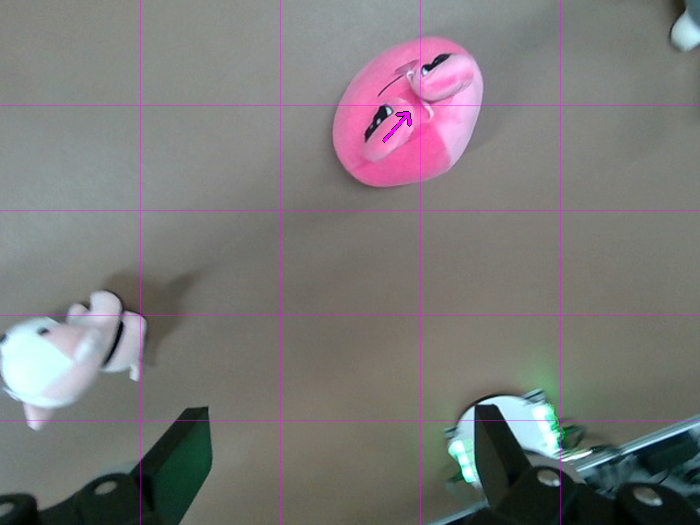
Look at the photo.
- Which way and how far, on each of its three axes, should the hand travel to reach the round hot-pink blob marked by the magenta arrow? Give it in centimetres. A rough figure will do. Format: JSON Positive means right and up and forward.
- {"right_cm": 5, "up_cm": 15, "forward_cm": 27}
